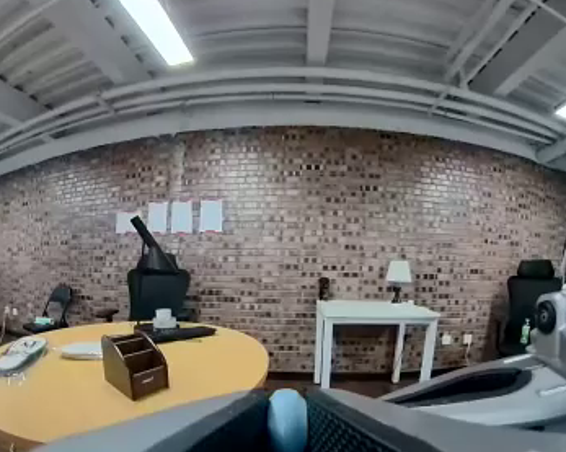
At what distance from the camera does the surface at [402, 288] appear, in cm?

206.4 centimeters

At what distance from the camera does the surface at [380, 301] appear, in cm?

204.7 centimeters

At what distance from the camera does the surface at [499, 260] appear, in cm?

206.6 centimeters

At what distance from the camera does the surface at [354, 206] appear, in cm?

220.7 centimeters

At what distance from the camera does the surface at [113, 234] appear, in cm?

228.7 centimeters

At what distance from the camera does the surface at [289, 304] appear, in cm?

208.6 centimeters

